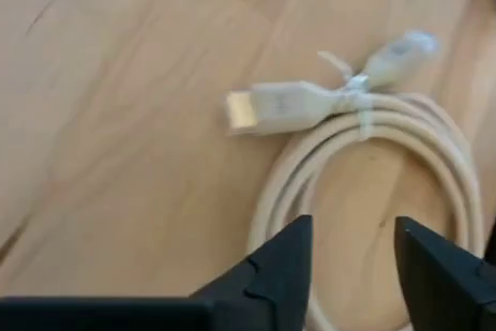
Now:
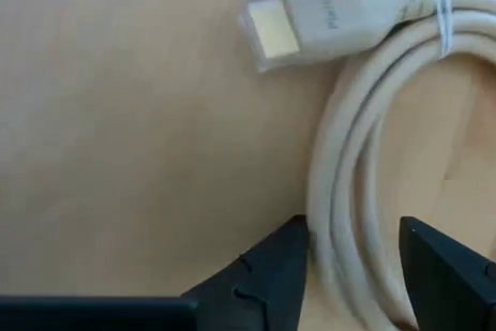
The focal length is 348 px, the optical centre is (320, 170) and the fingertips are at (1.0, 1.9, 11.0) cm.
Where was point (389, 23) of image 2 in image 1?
[323, 113]
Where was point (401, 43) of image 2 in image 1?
[332, 127]
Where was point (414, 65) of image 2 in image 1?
[342, 142]
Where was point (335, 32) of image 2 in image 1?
[283, 115]
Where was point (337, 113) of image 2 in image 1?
[280, 168]
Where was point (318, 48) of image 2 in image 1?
[271, 125]
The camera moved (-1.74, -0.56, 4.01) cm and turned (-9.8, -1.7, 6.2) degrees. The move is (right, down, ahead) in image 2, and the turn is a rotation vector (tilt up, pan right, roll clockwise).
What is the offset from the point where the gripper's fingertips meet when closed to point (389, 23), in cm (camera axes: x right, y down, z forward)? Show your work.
In image 1: (323, 113)
Lens distortion: small
Corrected for the turn = (323, 113) rotated by (9.8, 1.7, -6.2) degrees = (324, 49)
Shift in x = 324 - 389 = -65 px
Pixels from centre = 324 - 320 = 4 px
Depth = (focal length · move right - pixels from centre · move ahead) / shift = (348 · (-1.74) - 4 · 4.01) / (-65) = (-605.52 - 16.04) / (-65) = -621.56 / (-65) = 9.6 cm
Right of the camera = (x - centre x) · depth / focal length = (389 - 320) · 9.6 / 348 = 1.9 cm
Down from the camera = (y - centre y) · depth / focal length = (23 - 170) · 9.6 / 348 = -4.1 cm
From the fingertips = (right, down, depth) - fingertips = (1.9, -4.1, 9.6) - (1.0, 1.9, 11.0) = (0.9, -6.0, -1.4) cm
Would the fingertips close on that exact spot? no
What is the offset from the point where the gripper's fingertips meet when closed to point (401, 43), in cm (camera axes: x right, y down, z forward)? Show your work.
In image 1: (332, 127)
Lens distortion: small
Corrected for the turn = (332, 127) rotated by (9.8, 1.7, -6.2) degrees = (335, 63)
Shift in x = 335 - 401 = -66 px
Pixels from centre = 335 - 320 = 15 px
Depth = (focal length · move right - pixels from centre · move ahead) / shift = (348 · (-1.74) - 15 · 4.01) / (-66) = (-605.52 - 60.15) / (-66) = -665.67 / (-66) = 10.1 cm
Right of the camera = (x - centre x) · depth / focal length = (401 - 320) · 10.1 / 348 = 2.4 cm
Down from the camera = (y - centre y) · depth / focal length = (43 - 170) · 10.1 / 348 = -3.7 cm
From the fingertips = (right, down, depth) - fingertips = (2.4, -3.7, 10.1) - (1.0, 1.9, 11.0) = (1.4, -5.6, -0.9) cm
Would the fingertips close on that exact spot? no
